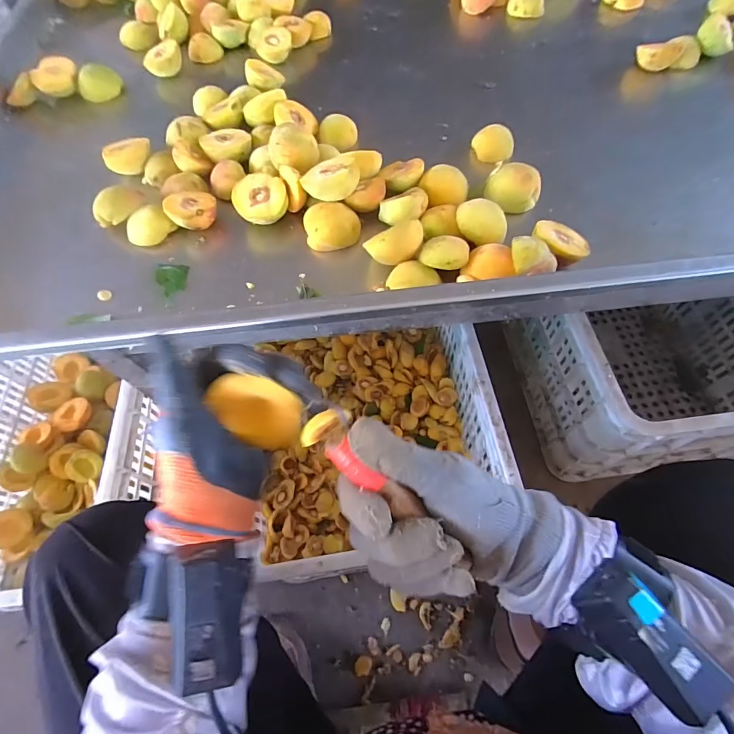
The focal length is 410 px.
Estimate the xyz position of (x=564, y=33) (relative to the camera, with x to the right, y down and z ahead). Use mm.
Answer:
(322, -545, 670)

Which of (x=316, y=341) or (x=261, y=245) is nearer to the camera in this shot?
(x=261, y=245)

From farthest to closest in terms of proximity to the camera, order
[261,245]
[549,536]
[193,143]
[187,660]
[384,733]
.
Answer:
1. [193,143]
2. [261,245]
3. [384,733]
4. [549,536]
5. [187,660]

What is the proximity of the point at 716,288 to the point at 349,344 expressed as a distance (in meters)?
0.49

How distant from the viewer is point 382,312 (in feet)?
1.27

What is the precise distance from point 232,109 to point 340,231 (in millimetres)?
269

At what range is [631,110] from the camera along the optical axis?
0.58m

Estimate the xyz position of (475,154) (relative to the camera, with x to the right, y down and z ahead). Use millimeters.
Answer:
(143, -280, 541)

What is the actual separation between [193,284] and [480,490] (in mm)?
390

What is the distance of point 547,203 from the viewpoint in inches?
19.81

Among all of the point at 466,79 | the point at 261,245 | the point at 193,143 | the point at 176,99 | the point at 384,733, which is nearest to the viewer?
the point at 384,733

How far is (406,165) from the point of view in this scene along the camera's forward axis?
50.0cm

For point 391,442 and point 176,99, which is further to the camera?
point 176,99

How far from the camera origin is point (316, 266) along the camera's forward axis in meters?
0.50

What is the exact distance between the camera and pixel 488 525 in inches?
9.32

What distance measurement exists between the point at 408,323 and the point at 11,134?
2.298 feet

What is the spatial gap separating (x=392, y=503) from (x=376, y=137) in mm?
537

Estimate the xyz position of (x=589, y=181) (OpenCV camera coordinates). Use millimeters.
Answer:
(278, -232, 513)

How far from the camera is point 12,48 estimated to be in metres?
0.69

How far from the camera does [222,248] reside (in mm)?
501

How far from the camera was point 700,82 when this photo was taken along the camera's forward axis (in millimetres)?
588

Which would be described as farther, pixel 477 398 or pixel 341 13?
pixel 341 13

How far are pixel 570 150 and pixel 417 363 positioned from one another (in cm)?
36.4
